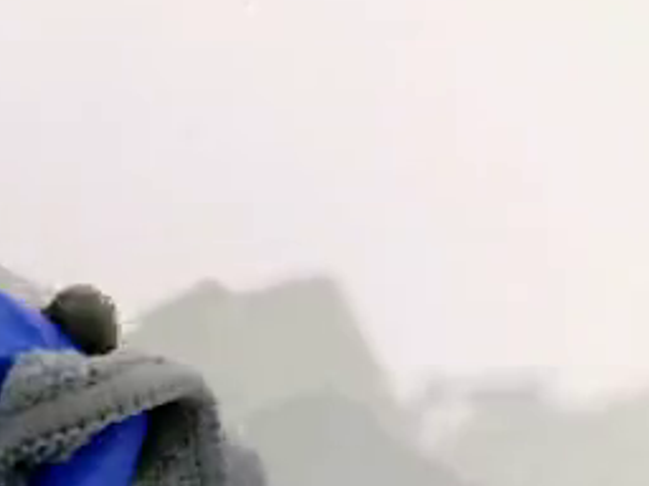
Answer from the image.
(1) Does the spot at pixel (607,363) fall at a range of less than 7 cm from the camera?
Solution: No.
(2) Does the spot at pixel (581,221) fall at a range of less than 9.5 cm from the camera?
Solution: No.
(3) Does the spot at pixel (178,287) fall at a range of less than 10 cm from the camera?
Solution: No.
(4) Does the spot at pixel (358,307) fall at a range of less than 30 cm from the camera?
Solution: Yes.
